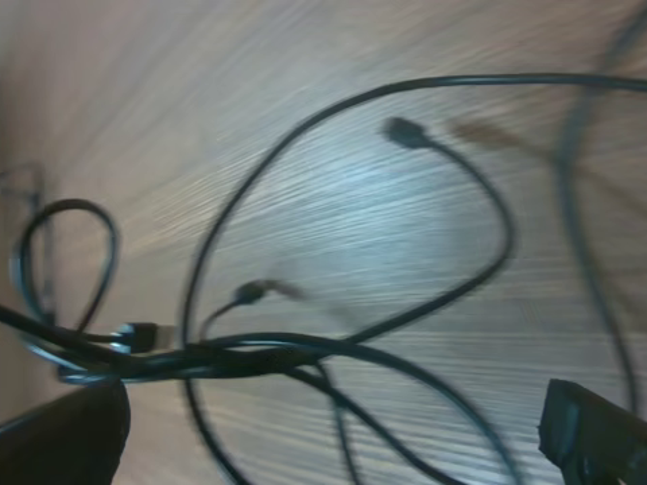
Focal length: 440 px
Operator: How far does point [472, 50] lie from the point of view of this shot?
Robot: About 181 millimetres.
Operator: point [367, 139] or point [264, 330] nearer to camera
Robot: Point [367, 139].
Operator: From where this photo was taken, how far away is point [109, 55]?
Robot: About 434 millimetres.
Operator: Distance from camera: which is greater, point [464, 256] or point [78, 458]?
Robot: Point [464, 256].
